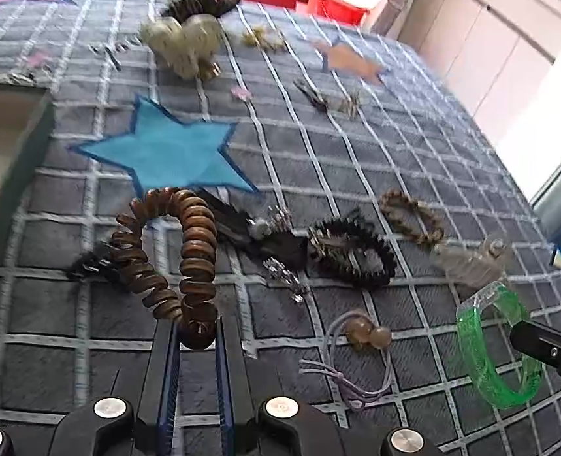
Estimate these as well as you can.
Of the point at (494, 196) and the lilac hair elastic at (357, 355), nearest the camera position is the lilac hair elastic at (357, 355).
Going straight from the point at (72, 429) to the lilac hair elastic at (357, 355) covers 19 cm.
The estimated distance from the point at (494, 196) to the point at (505, 375) is 23 cm.
Of the two, the point at (196, 239) and the point at (89, 215), the farther is the point at (89, 215).
The distance from the camera to the point at (283, 293) is 24 cm.
The estimated depth of the point at (72, 429) from the camera is 6 cm.
Measured from the camera, the point at (259, 38) is 46 cm away.
The Euclidean distance from the point at (259, 38) to the point at (283, 293) measures 35 cm.
